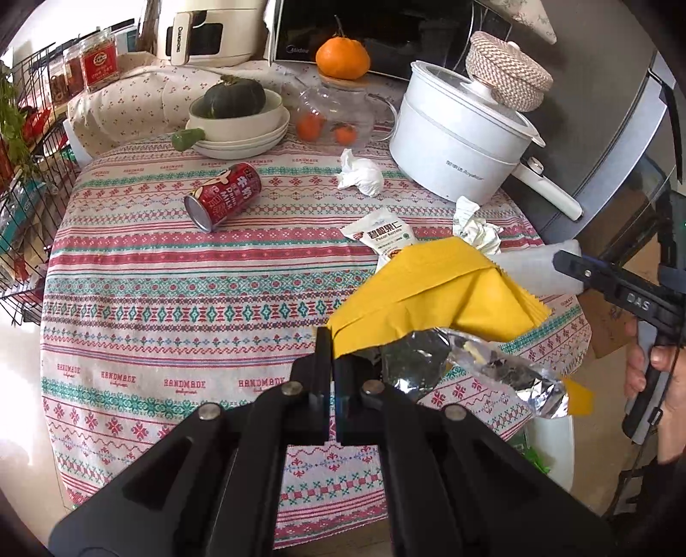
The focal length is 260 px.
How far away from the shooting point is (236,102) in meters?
0.304

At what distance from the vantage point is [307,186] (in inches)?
13.87

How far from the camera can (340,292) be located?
0.892 ft

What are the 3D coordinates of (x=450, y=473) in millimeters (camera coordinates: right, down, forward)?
(31, 52, 48)

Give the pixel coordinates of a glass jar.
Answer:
(332, 113)

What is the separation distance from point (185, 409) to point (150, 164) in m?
0.362

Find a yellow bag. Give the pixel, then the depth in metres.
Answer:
(433, 295), 0.105 metres

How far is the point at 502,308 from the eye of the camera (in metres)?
0.097

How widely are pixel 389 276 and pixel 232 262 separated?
196 millimetres

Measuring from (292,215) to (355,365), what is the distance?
0.252 meters

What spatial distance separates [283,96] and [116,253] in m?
0.359

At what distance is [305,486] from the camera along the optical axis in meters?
0.161

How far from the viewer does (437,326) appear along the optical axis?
0.102 meters

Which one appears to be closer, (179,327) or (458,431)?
(458,431)

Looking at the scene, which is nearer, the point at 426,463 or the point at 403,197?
the point at 426,463

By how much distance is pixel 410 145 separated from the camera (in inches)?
14.12

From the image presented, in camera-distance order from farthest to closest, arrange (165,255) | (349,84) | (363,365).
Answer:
(349,84)
(165,255)
(363,365)

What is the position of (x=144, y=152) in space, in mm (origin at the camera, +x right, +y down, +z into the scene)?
(-322, -203, 335)

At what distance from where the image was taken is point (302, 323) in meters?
0.245

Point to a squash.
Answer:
[233,98]
